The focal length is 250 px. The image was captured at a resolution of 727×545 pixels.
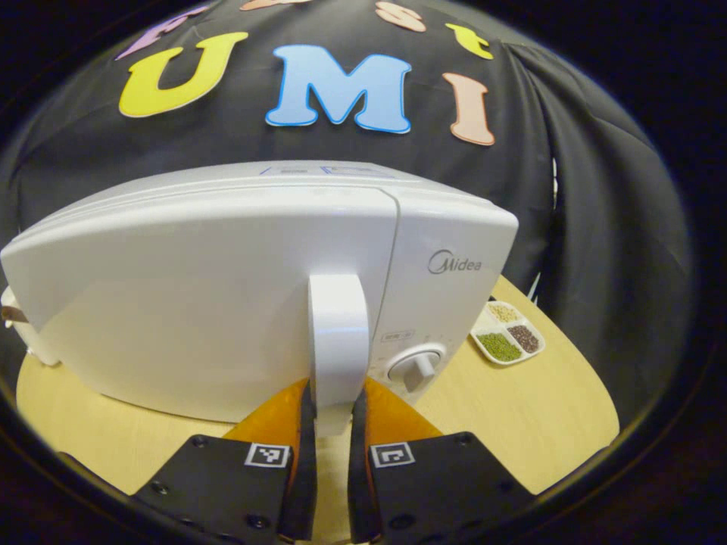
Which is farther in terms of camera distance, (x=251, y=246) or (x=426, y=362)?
(x=426, y=362)

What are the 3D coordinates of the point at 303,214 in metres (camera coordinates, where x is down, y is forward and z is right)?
(-0.024, 0.083, -0.021)

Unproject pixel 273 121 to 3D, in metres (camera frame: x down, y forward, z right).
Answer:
(-0.404, 0.430, -0.195)

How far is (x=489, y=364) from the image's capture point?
1.070 ft

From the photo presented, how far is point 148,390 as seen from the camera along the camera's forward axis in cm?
12.2

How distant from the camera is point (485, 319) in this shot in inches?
15.85

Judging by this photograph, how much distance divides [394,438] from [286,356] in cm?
7.5

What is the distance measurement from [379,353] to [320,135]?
0.564 metres

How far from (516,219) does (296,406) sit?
0.161 m

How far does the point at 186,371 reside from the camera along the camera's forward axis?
4.47 inches

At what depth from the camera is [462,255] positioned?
4.37 inches

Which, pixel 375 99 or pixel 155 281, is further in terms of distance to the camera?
pixel 375 99

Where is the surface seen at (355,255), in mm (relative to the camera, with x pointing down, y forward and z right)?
(-8, 97, -3)

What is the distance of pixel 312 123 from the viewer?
18.28 inches

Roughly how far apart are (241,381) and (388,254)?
0.128 metres

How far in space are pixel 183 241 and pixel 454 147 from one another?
73.4cm

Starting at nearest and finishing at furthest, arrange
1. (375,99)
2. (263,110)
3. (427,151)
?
(263,110), (375,99), (427,151)

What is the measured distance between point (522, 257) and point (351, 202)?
0.903 m

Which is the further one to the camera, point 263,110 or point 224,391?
point 263,110

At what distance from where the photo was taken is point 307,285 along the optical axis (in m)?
0.099

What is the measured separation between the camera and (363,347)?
0.286 feet

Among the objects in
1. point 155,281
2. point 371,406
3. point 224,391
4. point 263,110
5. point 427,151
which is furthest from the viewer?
point 427,151

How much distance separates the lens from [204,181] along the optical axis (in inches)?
4.17
